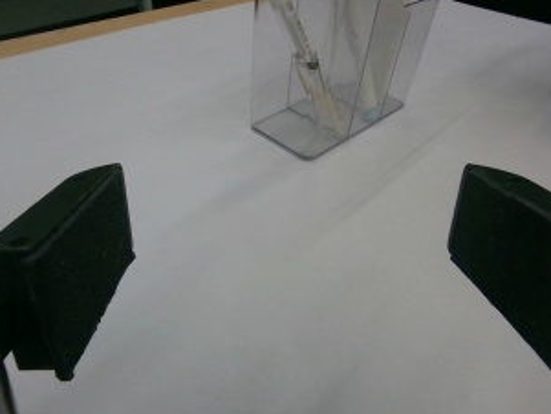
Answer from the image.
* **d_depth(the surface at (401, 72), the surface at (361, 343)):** 12.0cm.
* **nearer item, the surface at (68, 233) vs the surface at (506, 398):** The surface at (68, 233).
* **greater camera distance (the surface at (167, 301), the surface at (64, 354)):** The surface at (167, 301).
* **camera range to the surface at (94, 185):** 8.4cm.
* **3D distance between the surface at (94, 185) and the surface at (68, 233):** 1.6cm.
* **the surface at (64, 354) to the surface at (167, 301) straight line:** 11.2cm.
